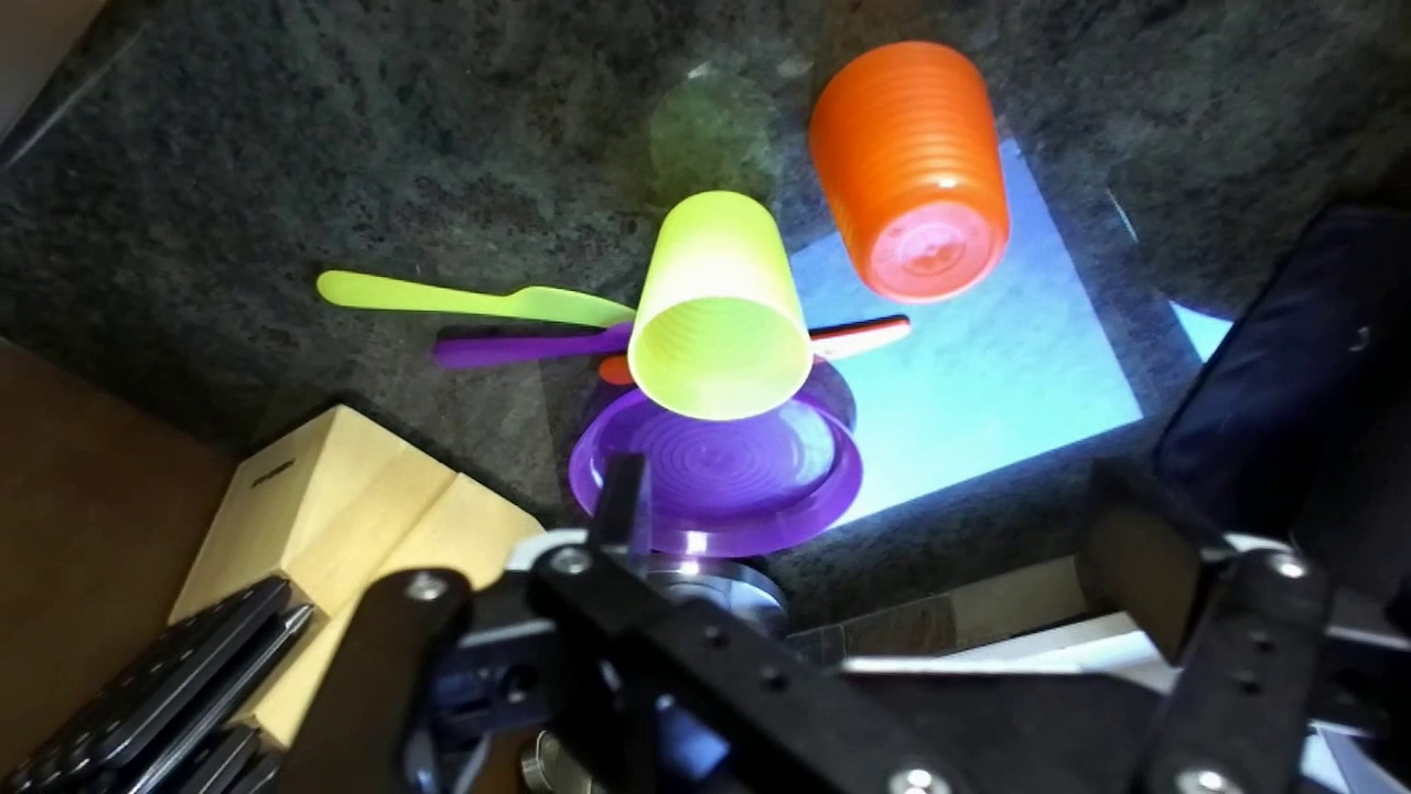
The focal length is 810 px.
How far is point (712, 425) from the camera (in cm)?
50.0
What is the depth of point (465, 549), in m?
0.509
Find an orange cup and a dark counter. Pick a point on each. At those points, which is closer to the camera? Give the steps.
Orange cup: at (911, 176), depth ≈ 28.3 cm
Dark counter: at (440, 131), depth ≈ 35.2 cm
Depths: 28.3 < 35.2
Answer: orange cup
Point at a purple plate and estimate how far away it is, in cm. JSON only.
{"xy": [718, 463], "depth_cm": 52.8}
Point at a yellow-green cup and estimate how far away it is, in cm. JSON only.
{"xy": [723, 265], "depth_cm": 32.3}
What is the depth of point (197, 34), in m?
0.320
